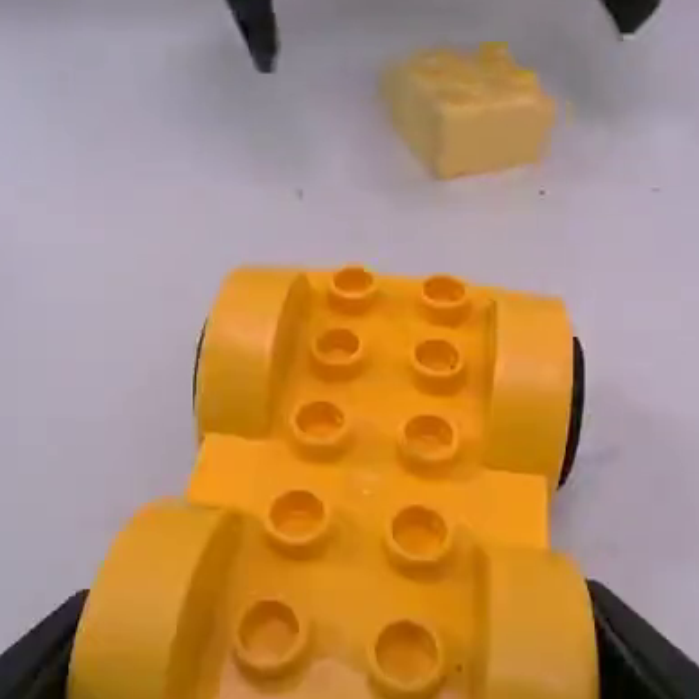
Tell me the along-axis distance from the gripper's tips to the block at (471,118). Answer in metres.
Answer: 0.123
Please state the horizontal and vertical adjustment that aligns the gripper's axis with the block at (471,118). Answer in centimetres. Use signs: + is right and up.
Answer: [3.4, 5.1]
